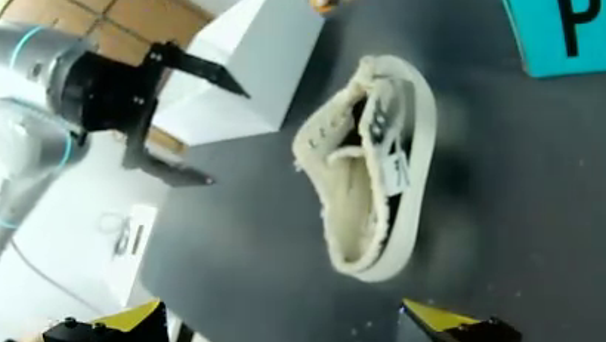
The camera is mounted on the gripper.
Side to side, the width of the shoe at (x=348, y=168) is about 5 inches.
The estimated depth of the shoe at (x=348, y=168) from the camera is 12 inches.
